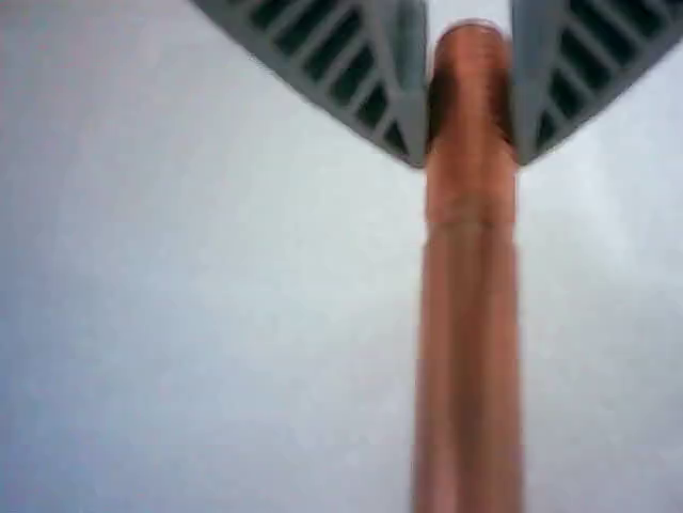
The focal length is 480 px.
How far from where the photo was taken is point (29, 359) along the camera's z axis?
0.205m

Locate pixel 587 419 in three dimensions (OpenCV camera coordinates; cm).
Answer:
(11.4, 7.5, 21.5)

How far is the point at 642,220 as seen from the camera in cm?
13.1

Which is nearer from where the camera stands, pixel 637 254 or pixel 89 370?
pixel 637 254

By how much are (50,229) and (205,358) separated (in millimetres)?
76

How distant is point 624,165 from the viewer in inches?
4.68

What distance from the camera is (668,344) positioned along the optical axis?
172 mm

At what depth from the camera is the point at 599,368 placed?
185 mm

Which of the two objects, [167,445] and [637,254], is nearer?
[637,254]

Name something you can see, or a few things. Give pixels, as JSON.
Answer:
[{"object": "held bolt", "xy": [470, 300]}]

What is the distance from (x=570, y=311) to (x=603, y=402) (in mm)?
70

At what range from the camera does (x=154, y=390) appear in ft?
0.712

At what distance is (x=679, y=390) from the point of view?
194 mm

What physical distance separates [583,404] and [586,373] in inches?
1.02

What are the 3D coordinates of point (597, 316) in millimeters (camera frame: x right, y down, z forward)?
(89, 22, 162)

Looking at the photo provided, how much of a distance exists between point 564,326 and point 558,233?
0.047 m

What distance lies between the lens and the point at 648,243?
0.451 feet
